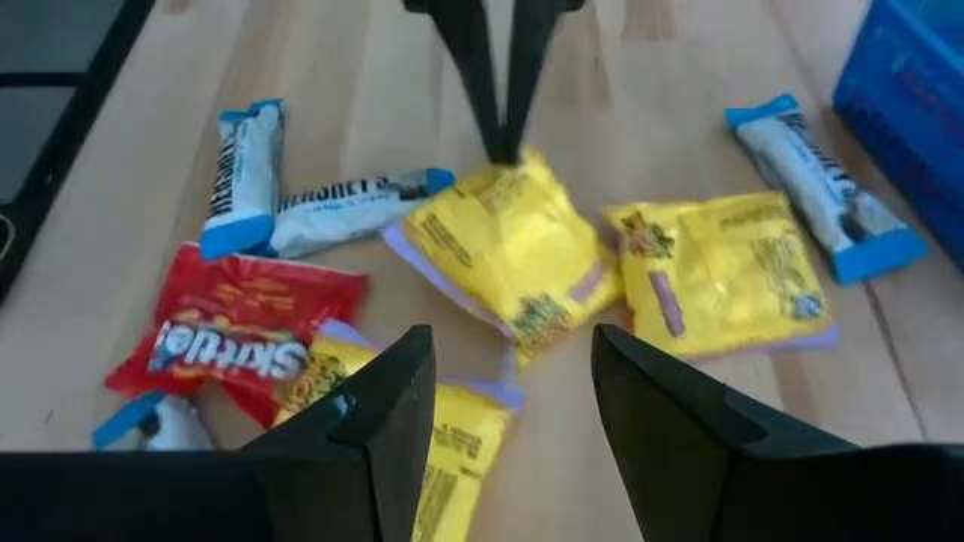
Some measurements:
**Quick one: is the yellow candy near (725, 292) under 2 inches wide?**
no

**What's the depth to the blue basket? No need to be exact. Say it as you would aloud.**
eight inches

